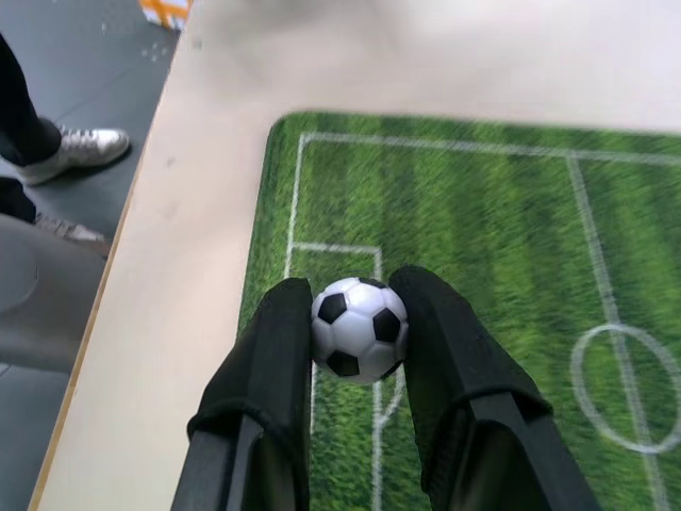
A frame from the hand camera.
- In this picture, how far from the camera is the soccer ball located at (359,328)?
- 0.079 meters
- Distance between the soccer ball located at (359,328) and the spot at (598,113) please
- 0.162 meters
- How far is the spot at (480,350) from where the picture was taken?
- 0.067 meters
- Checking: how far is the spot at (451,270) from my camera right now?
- 0.141 meters
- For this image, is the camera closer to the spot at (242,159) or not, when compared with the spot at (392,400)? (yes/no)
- no
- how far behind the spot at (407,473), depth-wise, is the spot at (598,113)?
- 0.061 meters
